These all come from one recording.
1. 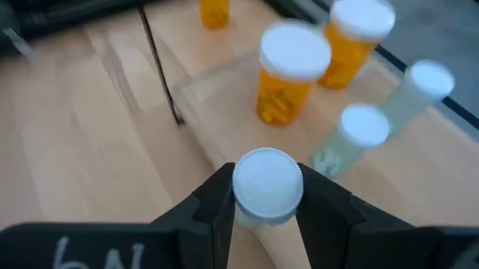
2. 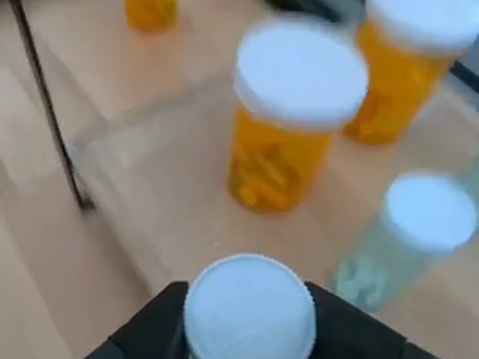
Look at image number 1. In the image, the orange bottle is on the right.
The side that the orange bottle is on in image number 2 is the right.
